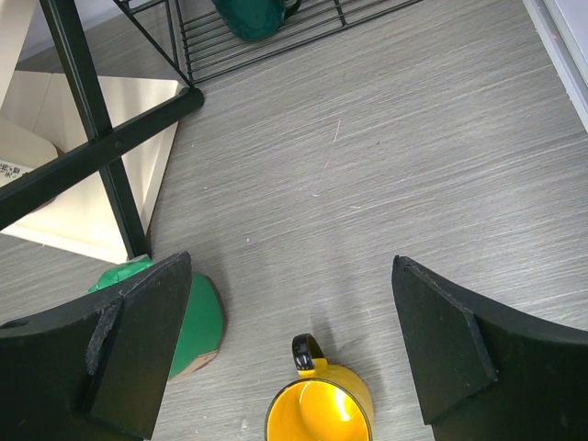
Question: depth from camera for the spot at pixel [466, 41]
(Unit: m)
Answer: I'd say 0.401 m.

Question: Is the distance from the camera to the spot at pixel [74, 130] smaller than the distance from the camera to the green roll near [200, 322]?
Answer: No.

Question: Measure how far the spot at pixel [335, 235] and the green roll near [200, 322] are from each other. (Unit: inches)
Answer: It's about 6.6 in.

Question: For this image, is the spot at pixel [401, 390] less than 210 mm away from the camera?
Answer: No.

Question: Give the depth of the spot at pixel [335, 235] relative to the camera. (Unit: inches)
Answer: I'd estimate 15.7 in.

